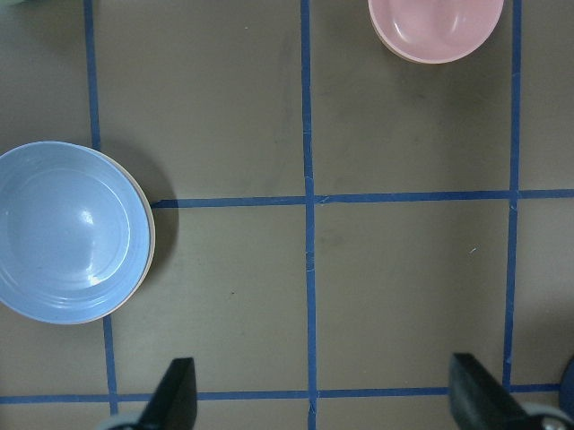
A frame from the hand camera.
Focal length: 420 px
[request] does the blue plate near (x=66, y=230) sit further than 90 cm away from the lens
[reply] no
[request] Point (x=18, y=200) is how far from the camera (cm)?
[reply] Somewhere near 47.8 cm.
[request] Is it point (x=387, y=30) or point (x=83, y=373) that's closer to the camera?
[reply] Closer: point (x=387, y=30)
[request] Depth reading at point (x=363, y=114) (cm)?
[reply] 47.8 cm or so.
